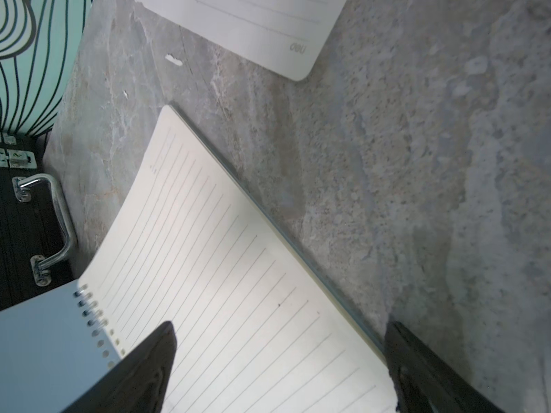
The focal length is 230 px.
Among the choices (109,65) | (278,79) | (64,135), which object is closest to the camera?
(278,79)

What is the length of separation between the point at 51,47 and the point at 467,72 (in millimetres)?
397

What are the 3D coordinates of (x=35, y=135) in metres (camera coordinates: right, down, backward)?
(-0.331, -0.092, -0.322)

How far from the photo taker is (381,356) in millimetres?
99

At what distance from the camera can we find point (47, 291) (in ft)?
0.79

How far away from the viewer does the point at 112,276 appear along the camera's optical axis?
22.4 cm

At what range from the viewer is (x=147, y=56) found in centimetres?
18.1

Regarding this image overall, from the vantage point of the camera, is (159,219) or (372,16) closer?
(372,16)

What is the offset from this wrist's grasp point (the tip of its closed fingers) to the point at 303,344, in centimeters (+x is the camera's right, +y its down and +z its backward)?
(1.3, 1.5, -2.2)

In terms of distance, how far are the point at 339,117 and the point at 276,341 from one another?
0.363 ft

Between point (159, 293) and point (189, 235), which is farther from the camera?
point (159, 293)

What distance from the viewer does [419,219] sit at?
0.293ft

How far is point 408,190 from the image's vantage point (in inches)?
3.59

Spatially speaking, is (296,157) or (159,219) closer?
(296,157)

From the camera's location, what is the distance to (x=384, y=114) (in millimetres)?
95

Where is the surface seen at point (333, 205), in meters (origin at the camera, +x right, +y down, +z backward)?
(0.027, 0.000, -0.107)

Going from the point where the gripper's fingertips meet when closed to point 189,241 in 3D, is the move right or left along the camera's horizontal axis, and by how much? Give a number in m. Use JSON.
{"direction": "left", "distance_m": 0.060}

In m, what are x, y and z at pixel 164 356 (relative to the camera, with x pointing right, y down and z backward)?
(-0.042, 0.053, -0.089)

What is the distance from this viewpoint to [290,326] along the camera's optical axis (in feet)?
0.40

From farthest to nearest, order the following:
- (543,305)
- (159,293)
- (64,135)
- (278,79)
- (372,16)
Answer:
(64,135)
(159,293)
(278,79)
(372,16)
(543,305)

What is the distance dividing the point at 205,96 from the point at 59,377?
0.23 metres

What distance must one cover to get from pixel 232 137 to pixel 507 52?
0.12m

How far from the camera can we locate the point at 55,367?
0.604 ft

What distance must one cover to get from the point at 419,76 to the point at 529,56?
0.098ft

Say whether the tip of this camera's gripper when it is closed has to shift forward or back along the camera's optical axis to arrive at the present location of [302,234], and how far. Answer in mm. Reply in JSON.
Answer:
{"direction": "forward", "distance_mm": 20}

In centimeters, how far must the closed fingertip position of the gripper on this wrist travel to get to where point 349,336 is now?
3.4

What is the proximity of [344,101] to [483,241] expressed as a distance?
2.84 inches
